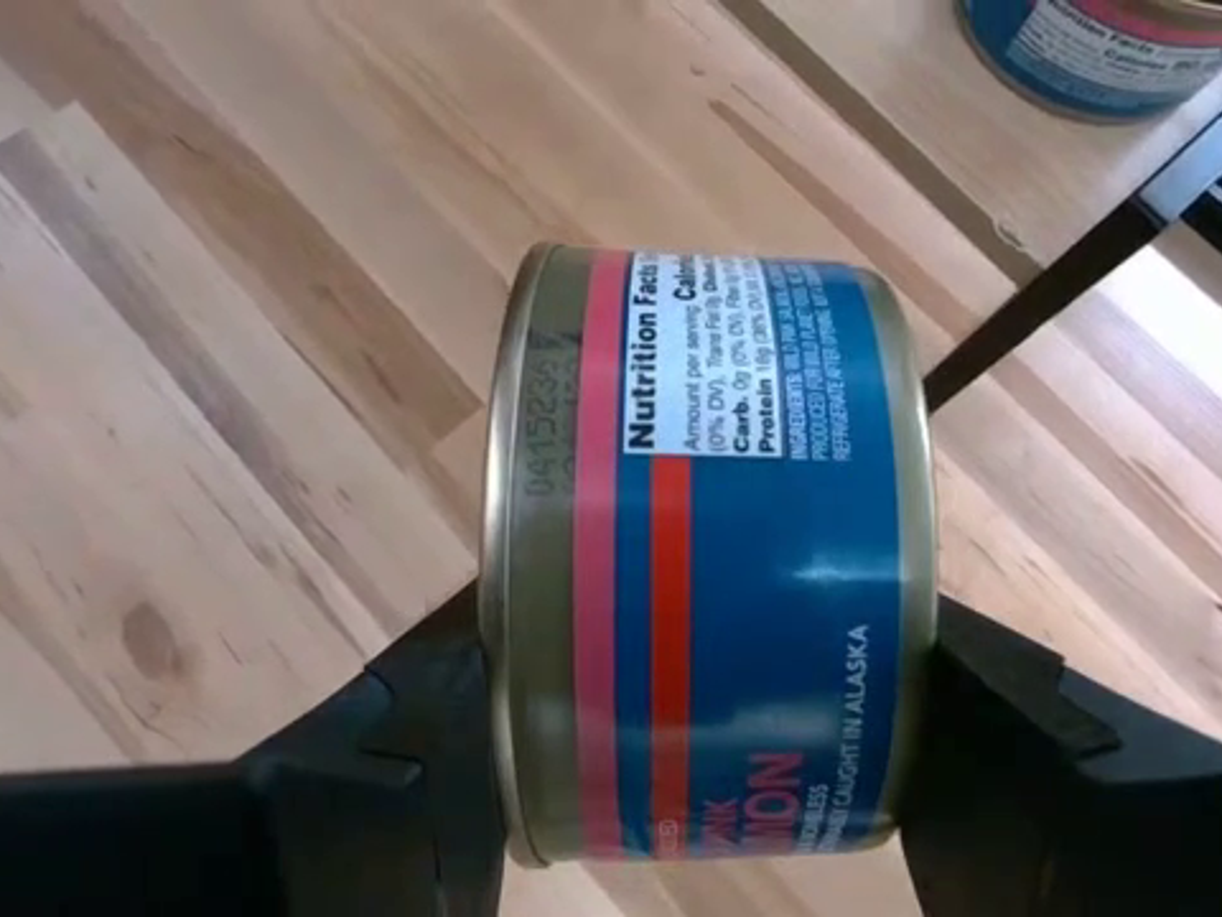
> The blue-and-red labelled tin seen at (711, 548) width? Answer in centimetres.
Approx. 4.5 centimetres.
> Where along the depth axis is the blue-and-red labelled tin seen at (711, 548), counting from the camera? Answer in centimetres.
Approx. 8.0 centimetres.
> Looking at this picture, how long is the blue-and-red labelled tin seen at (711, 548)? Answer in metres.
Approx. 0.069 metres.
